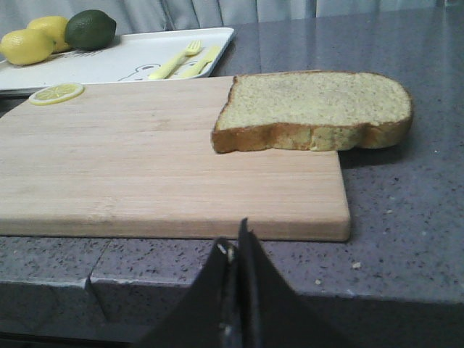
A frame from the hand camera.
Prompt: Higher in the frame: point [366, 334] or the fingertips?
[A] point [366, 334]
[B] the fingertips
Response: B

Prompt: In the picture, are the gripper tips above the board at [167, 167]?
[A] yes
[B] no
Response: B

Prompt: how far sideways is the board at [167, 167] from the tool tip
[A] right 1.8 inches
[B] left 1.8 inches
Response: B

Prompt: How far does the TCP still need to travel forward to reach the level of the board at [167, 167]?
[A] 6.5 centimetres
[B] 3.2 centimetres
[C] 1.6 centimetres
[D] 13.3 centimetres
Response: D

